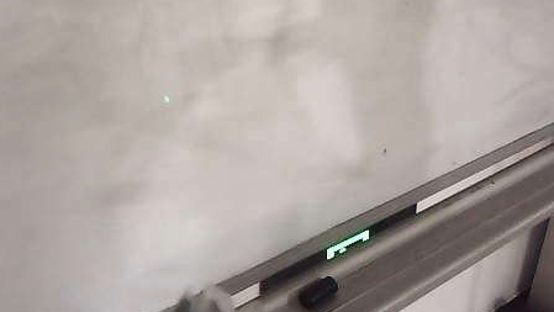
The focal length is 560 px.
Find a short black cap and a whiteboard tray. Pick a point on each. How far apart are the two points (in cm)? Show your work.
Short black cap: pixel (318, 291), depth ~ 46.7 cm
Whiteboard tray: pixel (484, 215), depth ~ 56.4 cm
Difference in the image plane ~ 18.3 cm
Depth difference = 56.4 - 46.7 = 9.7 cm
Total distance = sqrt(difference in the image plane**2 + depth difference**2) = sqrt(18.3**2 + 9.7**2) = 20.7 cm
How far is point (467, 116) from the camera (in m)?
0.542
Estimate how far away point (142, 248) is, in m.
0.377
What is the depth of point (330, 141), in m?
0.442
